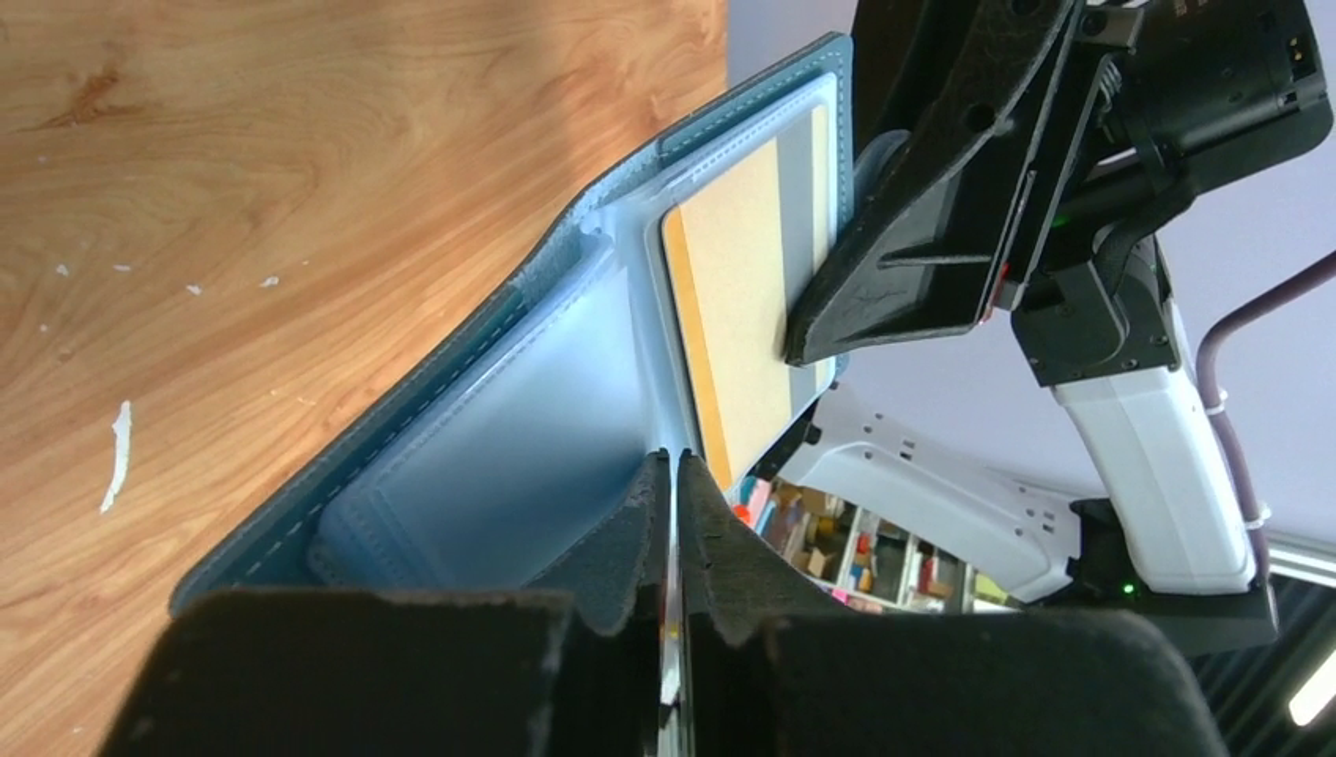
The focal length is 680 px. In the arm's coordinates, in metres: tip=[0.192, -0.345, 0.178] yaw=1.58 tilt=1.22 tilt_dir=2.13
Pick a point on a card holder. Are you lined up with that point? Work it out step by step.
Card holder: at (298, 544)
Going straight down, the gripper lands at: (169, 355)
Gap right in the image ≈ -0.075 m, ignoring height (the point only appears right of the landing spot because of the viewpoint)
Gap up in the image ≈ 0.022 m, ignoring height (the point only appears below the landing spot because of the viewpoint)
Image right, in the arm's axes = (cos(yaw), sin(yaw)) = (cos(1.58), sin(1.58)) = (-0.009, 1.000)
Image up, in the arm's axes = (-sin(yaw), cos(yaw)) = (-1.000, -0.009)
Move = gap right * image right + gap up * image up = -0.075 * (-0.009, 1.000) + 0.022 * (-1.000, -0.009) = (-0.021, -0.075) m
Target = tip + move = (0.192, -0.345) + (-0.021, -0.075) = (0.171, -0.420) m
Distance to move = sqrt((-0.021)^2 + (-0.075)^2) = 0.078 m
Lined up (within 0.02 m)? 0.078 >= 0.02, so no
